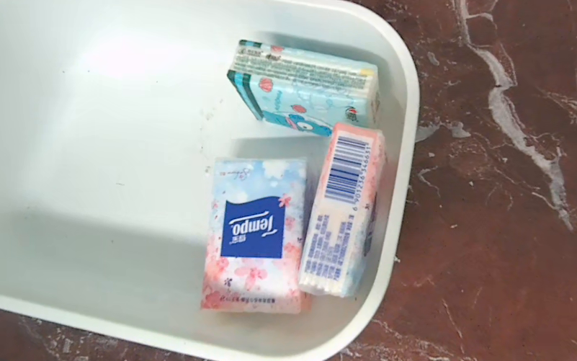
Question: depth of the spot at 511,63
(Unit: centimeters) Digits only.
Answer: 27.4

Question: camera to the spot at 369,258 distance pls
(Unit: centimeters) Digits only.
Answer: 22.4

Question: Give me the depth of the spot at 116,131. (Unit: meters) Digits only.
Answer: 0.329

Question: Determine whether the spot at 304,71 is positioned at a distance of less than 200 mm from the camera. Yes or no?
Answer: No

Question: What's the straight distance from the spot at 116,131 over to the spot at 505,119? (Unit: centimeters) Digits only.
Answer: 23.9

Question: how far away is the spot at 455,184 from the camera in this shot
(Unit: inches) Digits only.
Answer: 10.6

